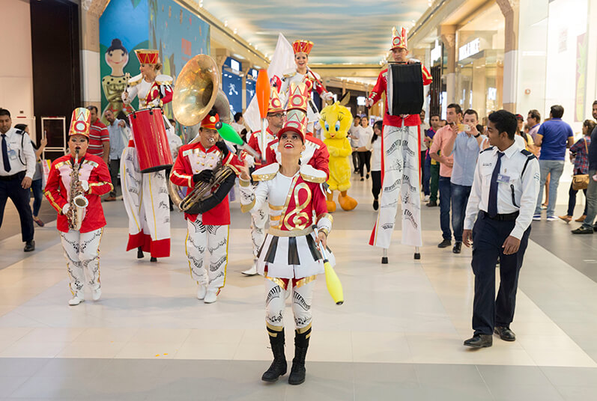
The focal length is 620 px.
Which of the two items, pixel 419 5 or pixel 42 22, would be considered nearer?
pixel 42 22

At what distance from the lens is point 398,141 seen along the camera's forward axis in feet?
22.8

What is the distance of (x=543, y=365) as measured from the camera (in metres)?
4.14

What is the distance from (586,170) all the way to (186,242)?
675 centimetres

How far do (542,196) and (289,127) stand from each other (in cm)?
920

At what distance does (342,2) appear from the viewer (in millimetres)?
19375

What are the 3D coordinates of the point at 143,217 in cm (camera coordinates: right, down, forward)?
(-178, 19, 714)

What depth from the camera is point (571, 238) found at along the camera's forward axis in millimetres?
8578

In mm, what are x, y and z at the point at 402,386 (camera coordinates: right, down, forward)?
(637, 1139, 3793)

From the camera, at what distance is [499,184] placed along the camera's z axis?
171 inches

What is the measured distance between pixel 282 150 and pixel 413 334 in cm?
189

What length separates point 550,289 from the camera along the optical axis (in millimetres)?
6031

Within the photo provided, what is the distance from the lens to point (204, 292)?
18.7 ft

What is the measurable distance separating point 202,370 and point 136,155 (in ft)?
11.4

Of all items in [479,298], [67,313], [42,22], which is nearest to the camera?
[479,298]

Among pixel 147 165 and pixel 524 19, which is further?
pixel 524 19

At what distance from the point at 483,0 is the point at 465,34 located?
115 inches

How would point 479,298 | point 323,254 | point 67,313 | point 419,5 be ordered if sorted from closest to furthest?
point 323,254
point 479,298
point 67,313
point 419,5

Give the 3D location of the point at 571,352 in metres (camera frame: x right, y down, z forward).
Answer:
(1.93, 1.08, 4.38)

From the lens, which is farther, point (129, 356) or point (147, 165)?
point (147, 165)

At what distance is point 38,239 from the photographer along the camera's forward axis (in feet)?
27.7

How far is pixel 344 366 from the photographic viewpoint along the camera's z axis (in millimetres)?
4098

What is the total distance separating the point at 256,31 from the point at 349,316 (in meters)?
22.3
